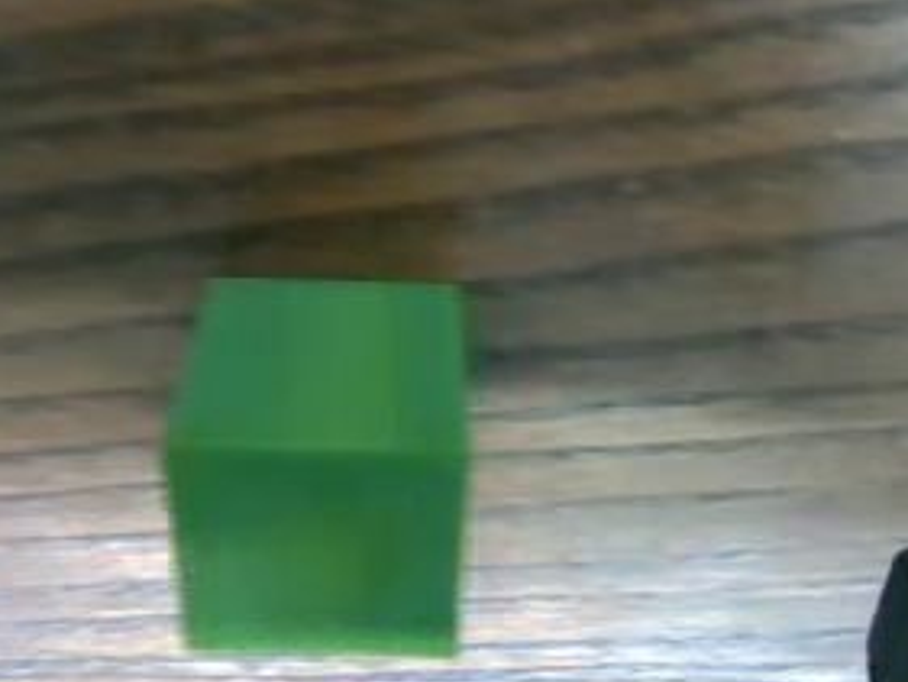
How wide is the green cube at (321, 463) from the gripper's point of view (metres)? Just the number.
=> 0.025
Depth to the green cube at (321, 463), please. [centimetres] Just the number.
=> 8.8
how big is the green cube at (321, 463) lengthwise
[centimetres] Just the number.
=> 3.6
